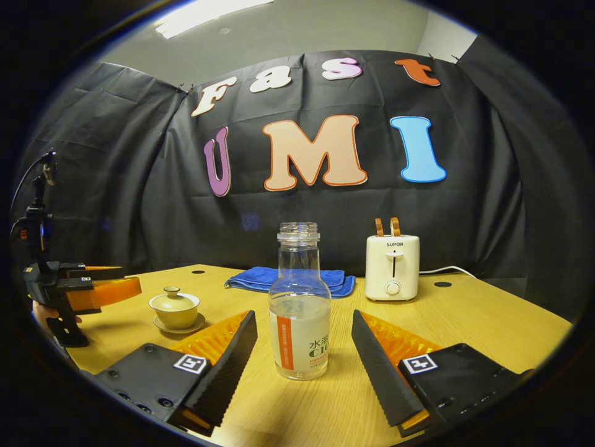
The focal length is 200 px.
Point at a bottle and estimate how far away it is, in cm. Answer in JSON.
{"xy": [298, 307], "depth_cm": 16.0}
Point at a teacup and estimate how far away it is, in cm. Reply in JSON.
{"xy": [174, 307], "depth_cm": 24.2}
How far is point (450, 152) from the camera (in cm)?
53.2
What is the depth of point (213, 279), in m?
0.605
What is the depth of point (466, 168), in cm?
51.6
